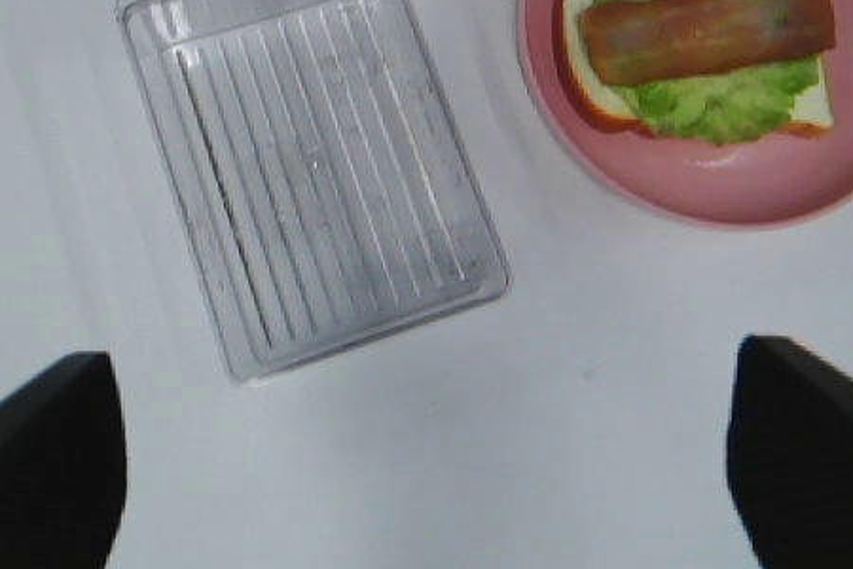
1. So is the plate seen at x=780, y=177 left of the fingers, or right of them?
Right
2. How far is the plate from where the picture was taken? Answer in mm.
Around 478 mm
